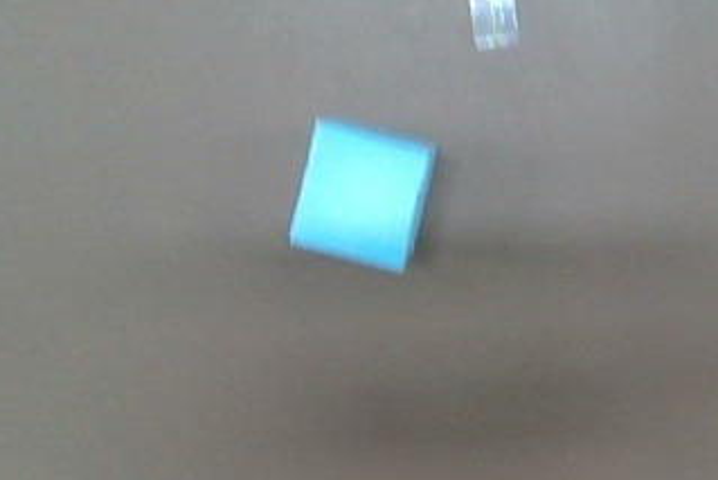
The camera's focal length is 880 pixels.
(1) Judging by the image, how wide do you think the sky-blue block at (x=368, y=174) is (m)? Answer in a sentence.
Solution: I'd say 0.063 metres.
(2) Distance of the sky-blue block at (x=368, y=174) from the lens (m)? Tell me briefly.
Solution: Roughly 0.442 metres from the viewpoint.
